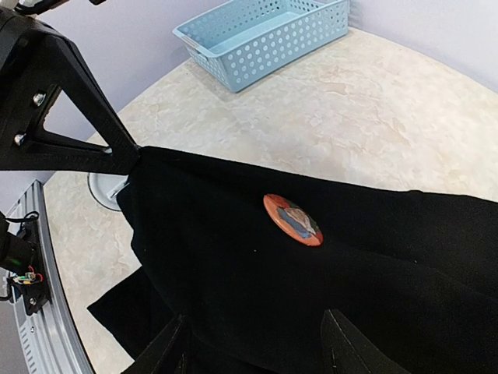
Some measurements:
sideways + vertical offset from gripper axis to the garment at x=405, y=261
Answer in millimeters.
145 millimeters to the right, 66 millimeters down.

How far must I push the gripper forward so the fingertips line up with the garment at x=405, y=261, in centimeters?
10.2 centimeters.

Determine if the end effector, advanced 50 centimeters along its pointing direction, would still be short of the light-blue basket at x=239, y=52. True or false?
False.

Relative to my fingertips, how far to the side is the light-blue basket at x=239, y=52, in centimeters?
1.6 centimeters to the left.

